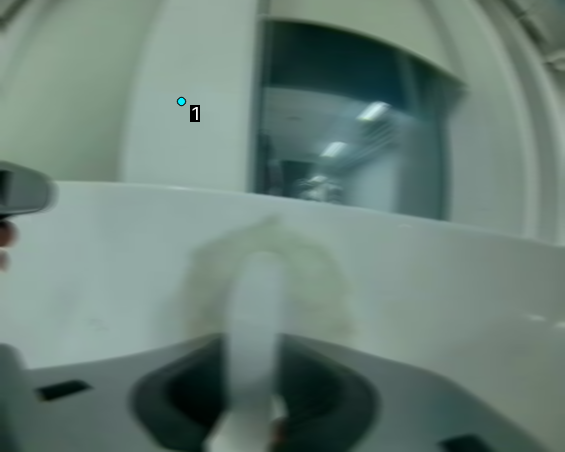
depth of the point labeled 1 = 250 millimetres
